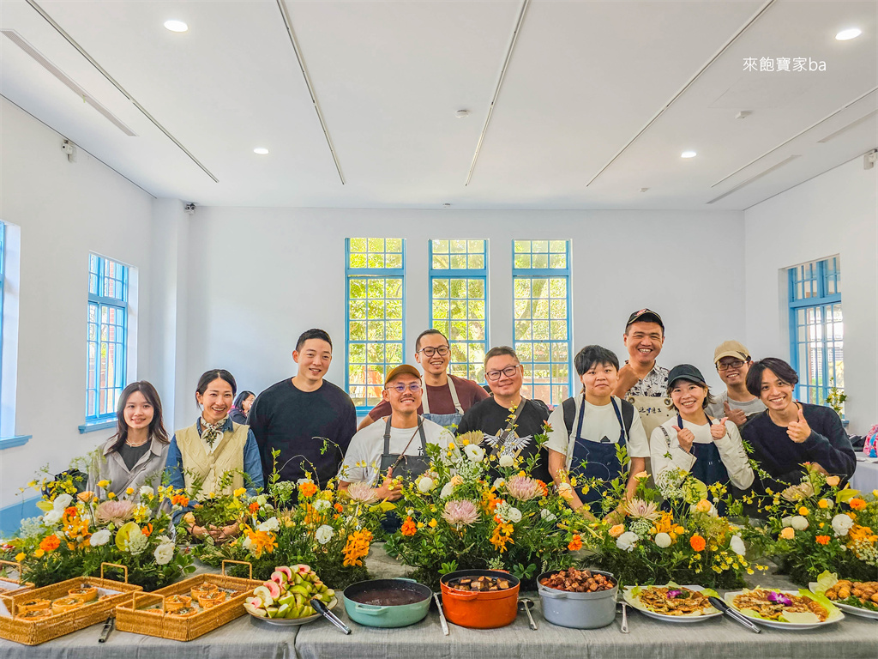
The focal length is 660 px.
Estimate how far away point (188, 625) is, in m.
1.809
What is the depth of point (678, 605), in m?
1.895
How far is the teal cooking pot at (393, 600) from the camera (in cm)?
186.9
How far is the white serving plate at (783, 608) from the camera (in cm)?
180.8
